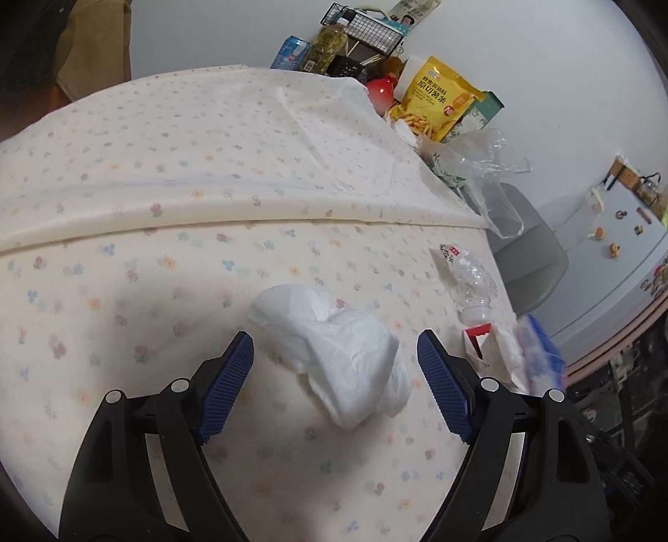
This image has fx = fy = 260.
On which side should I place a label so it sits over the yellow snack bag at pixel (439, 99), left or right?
right

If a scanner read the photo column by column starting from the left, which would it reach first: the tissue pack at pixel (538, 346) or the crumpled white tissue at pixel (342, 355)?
the crumpled white tissue

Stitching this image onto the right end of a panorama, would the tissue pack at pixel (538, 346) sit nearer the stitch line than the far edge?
no

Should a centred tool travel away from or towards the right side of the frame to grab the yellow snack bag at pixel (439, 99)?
towards

